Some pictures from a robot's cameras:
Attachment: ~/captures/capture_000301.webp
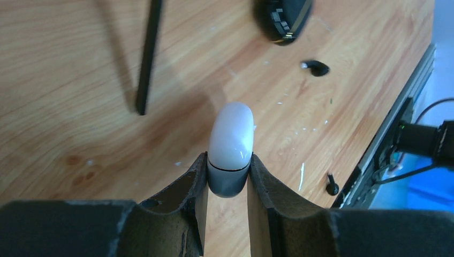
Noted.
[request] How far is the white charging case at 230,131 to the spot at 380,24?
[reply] Best guess: 0.338 meters.
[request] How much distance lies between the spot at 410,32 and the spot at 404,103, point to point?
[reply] The distance is about 0.149 meters.
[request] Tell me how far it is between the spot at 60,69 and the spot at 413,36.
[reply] About 0.568 meters apart.
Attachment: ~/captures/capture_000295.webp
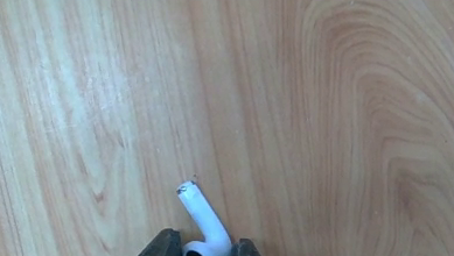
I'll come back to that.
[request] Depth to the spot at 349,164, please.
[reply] That's 0.153 meters.
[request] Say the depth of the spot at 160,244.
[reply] Looks like 0.130 meters.
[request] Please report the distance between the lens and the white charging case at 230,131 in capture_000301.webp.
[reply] Depth: 0.115 meters.
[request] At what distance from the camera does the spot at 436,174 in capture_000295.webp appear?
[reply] The depth is 0.153 meters.
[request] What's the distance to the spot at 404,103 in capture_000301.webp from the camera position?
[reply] The spot at 404,103 in capture_000301.webp sits about 0.494 meters away.
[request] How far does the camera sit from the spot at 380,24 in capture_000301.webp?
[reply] Roughly 0.327 meters.
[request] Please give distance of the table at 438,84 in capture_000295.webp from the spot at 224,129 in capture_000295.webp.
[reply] Best guess: 0.067 meters.
